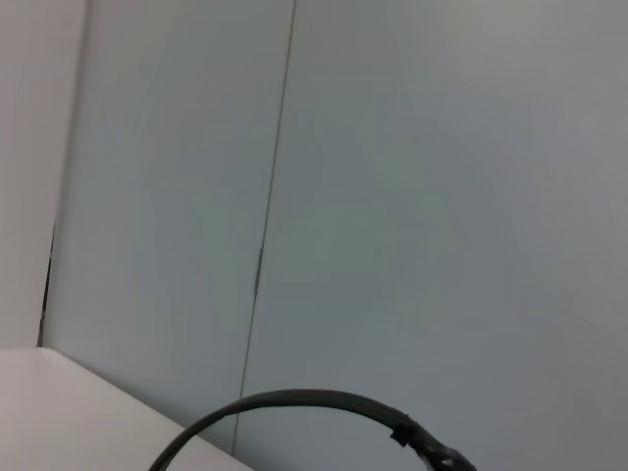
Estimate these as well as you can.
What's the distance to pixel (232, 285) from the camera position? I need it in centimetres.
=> 59.4 centimetres from the camera.
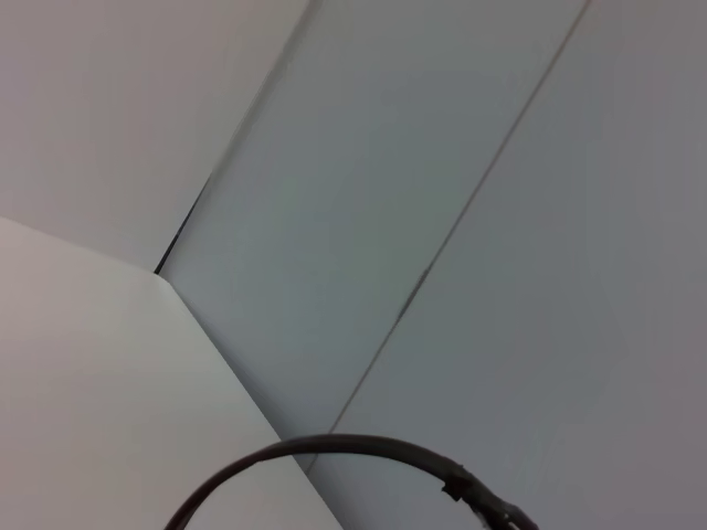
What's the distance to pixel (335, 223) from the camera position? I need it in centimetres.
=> 64.9 centimetres from the camera.
